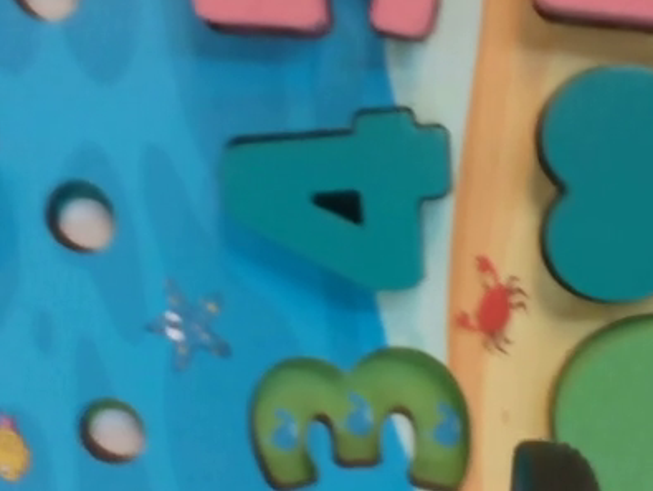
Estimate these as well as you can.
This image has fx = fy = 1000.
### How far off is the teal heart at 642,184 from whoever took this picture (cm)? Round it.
~16 centimetres

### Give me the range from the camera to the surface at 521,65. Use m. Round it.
~0.17 metres

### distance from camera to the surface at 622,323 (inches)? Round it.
~7 inches

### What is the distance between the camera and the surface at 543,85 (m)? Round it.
~0.17 metres

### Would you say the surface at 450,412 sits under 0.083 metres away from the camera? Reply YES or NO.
NO

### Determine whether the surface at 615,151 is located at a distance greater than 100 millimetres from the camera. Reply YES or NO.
YES

